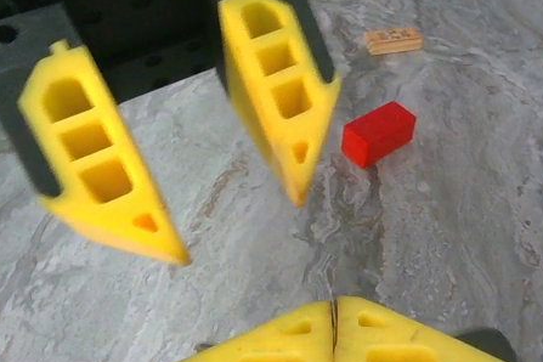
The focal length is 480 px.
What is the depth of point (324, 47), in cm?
14.2
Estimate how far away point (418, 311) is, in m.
0.313
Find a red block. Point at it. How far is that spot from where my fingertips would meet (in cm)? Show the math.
Where the fingertips would meet: at (333, 324), depth ≈ 9.3 cm
Red block: at (378, 133), depth ≈ 39.3 cm
Ahead = object depth − fingertip depth = 39.3 − 9.3 = 30.0 cm
Right of the fingertips ≈ 4.0 cm
Down from the fingertips ≈ -4.5 cm
Total distance = √(ahead² + right² + down²) = √(30.0² + 4.0² + (-4.5)²) = 30.6 cm
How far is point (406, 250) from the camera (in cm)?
34.6
